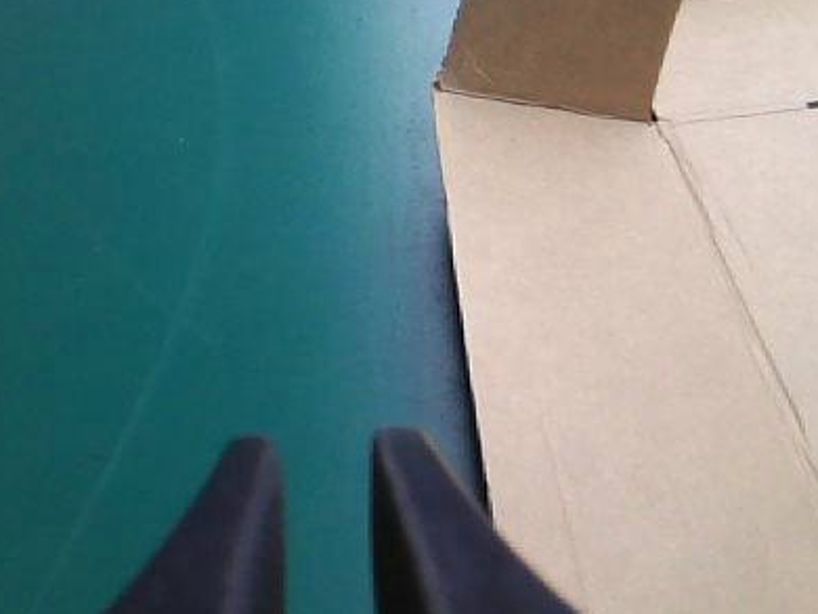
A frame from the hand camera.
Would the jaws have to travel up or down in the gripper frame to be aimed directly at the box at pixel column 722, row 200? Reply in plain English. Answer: It's down.
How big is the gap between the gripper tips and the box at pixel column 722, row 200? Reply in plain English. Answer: 32.1cm from the fingertips.
